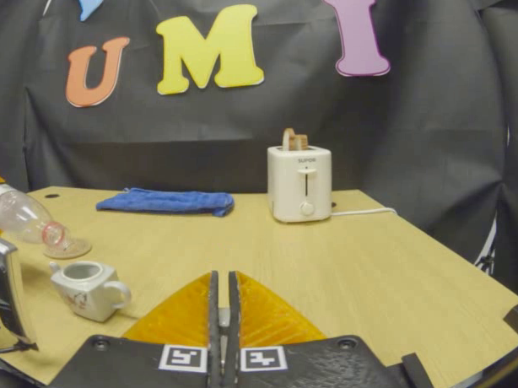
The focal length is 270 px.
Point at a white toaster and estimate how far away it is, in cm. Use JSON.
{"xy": [298, 168], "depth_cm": 51.4}
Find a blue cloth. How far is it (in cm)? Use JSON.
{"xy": [159, 202], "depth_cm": 66.2}
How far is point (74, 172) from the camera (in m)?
0.959
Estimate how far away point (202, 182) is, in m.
0.812
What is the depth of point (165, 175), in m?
0.840
